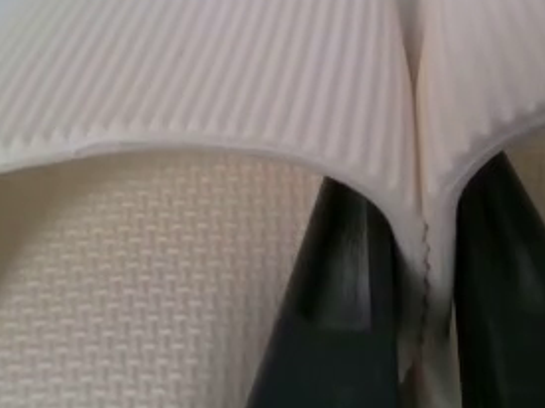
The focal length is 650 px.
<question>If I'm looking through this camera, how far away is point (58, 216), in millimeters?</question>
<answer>156 mm</answer>
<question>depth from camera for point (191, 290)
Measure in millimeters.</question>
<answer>143 mm</answer>
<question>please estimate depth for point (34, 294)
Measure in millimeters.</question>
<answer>150 mm</answer>
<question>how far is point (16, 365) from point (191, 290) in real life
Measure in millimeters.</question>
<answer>37 mm</answer>
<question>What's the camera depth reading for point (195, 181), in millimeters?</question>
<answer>154 mm</answer>
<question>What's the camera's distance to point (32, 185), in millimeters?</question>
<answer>156 mm</answer>
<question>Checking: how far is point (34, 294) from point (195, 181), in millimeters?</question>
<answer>41 mm</answer>
